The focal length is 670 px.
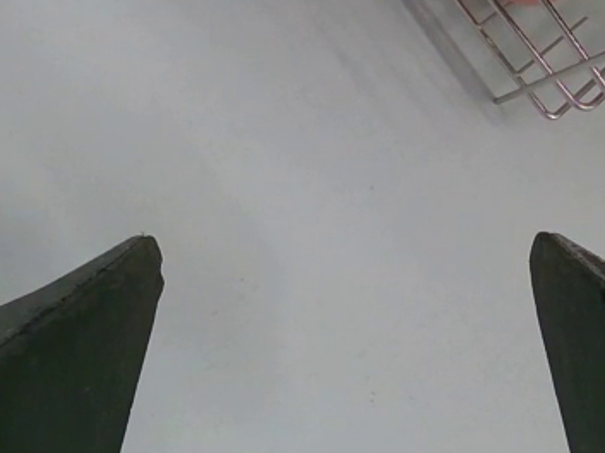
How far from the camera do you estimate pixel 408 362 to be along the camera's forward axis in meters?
0.306

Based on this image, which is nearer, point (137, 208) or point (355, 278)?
point (137, 208)

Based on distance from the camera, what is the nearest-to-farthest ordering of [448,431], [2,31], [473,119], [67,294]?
[67,294]
[2,31]
[448,431]
[473,119]

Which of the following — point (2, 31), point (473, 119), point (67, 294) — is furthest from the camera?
point (473, 119)

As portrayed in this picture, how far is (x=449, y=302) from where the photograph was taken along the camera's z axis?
316mm

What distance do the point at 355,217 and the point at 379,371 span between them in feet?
0.228

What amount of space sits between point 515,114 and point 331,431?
18.3 cm

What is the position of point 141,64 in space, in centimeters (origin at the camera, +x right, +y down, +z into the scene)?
(-6.9, -7.0, 28.7)

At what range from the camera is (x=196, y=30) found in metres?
0.296

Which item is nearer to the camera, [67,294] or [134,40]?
[67,294]

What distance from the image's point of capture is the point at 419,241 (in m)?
0.315

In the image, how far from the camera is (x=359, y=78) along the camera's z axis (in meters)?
0.317

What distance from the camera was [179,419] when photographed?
10.77 inches

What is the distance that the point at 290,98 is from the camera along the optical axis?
30.6 centimetres

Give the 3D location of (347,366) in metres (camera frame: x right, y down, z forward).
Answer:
(0.020, 0.060, 0.297)

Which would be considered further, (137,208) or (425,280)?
(425,280)

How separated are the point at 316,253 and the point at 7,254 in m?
0.123

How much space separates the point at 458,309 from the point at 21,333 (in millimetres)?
249

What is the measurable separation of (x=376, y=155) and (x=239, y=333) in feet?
0.338

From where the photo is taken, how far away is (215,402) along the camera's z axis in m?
0.279

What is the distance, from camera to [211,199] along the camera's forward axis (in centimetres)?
28.9

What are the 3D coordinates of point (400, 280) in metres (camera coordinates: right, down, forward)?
(0.045, 0.025, 0.310)

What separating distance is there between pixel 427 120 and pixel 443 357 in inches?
4.47
